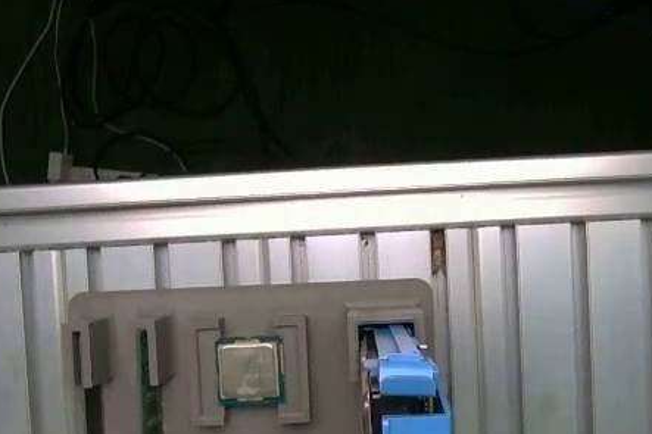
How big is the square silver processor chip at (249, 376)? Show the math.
Physical size ≈ 3.6 cm
Endpoints: (248, 339), (251, 403)
Size in the image = √((251 − 248)² + (403 − 339)²) = 64 px
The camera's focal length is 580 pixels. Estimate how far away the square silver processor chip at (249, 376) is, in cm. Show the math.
Depth = focal length × physical size ÷ size in the image = 580 × 3.6 ÷ 64 = 32.6 cm
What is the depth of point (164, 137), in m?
1.167
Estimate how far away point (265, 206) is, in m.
0.335
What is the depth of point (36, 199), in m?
0.336
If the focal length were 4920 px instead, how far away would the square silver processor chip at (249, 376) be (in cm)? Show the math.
Depth = focal length × physical size ÷ size in the image = 4920 × 3.6 ÷ 64 = 276.8 cm
